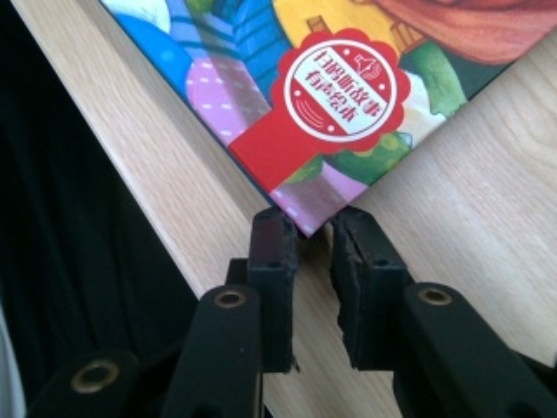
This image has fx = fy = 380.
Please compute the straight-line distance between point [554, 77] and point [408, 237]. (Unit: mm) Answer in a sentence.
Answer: It comes to 70 millimeters.
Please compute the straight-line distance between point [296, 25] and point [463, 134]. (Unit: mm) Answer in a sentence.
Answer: It comes to 64 millimeters.
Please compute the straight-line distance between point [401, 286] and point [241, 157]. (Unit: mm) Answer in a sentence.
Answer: It comes to 45 millimeters.
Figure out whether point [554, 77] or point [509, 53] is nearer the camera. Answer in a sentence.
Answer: Point [509, 53] is nearer.
